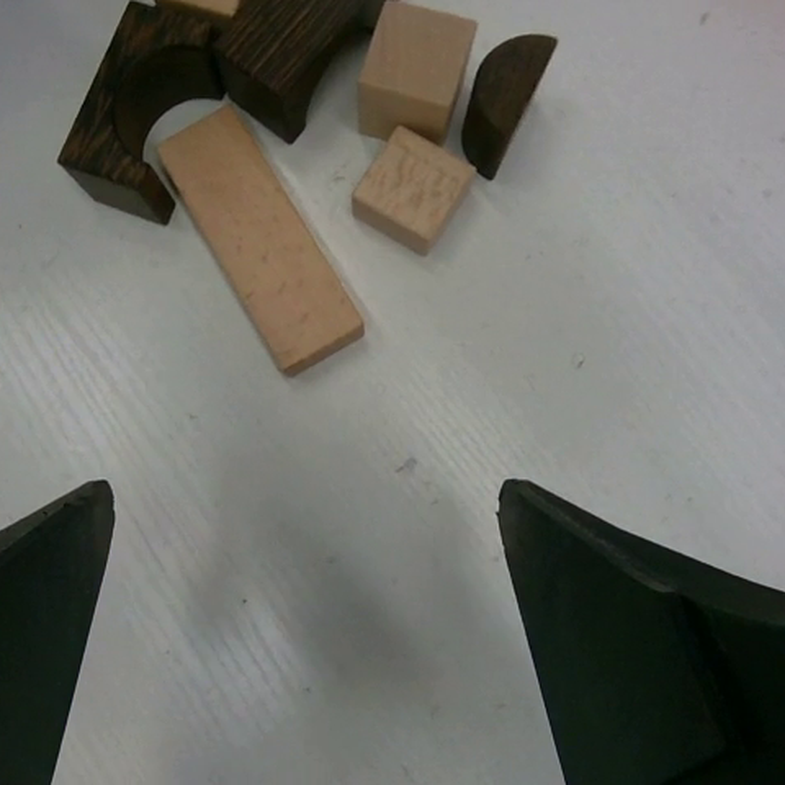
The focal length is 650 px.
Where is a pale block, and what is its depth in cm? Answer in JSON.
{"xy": [412, 188], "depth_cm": 20.4}
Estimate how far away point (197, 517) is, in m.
0.210
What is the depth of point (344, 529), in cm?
20.6
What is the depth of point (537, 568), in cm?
12.5
